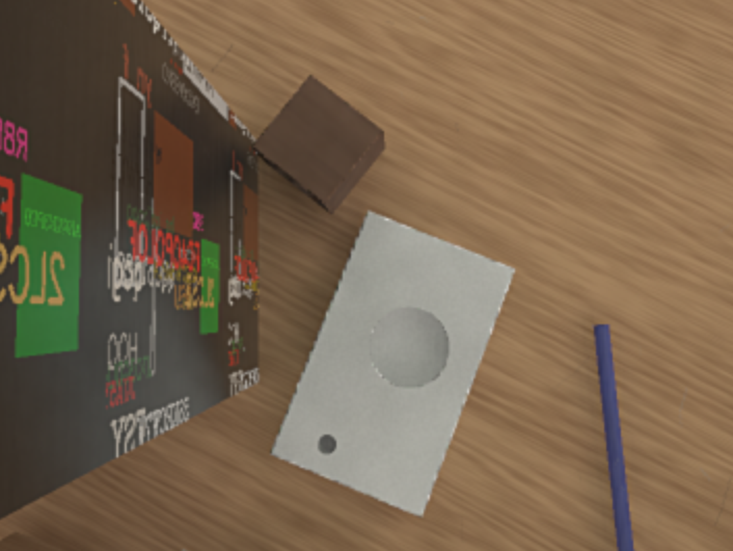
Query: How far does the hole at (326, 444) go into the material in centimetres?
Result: 0.6
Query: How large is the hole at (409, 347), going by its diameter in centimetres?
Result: 2.0
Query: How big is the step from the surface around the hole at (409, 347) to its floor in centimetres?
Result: 0.4
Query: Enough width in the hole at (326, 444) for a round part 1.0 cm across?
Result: no
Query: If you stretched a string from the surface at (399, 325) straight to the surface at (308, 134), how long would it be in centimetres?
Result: 5.4
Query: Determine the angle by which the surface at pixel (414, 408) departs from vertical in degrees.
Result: 90
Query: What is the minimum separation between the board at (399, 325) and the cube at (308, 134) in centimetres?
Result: 0.8
